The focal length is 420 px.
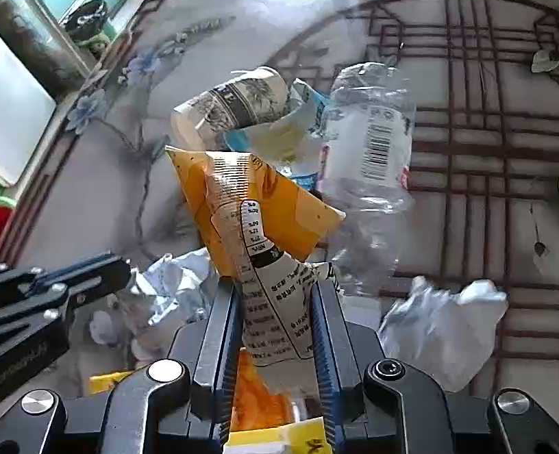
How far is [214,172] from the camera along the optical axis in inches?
4.62

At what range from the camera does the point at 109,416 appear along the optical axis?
66 millimetres

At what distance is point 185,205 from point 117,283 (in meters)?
0.12

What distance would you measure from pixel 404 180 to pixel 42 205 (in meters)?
0.36

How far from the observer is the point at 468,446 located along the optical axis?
6.7 cm

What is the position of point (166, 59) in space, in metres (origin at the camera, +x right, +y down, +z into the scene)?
(-0.132, -0.192, 0.445)

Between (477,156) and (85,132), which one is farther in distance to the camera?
(85,132)

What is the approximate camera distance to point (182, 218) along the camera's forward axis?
333 millimetres

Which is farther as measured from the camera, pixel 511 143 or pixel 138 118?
pixel 138 118

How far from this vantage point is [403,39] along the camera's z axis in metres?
0.36

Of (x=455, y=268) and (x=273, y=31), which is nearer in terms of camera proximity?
(x=455, y=268)

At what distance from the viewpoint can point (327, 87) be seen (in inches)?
13.93

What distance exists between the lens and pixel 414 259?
0.868 ft

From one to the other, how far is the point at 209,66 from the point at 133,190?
158 mm

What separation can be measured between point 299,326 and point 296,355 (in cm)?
1.1

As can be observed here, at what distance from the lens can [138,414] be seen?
0.220ft

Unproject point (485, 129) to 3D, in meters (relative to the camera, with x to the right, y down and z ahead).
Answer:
(0.160, -0.072, 0.290)

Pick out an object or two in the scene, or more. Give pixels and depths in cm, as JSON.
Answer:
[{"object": "orange snack packet", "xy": [252, 221], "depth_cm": 11.5}]
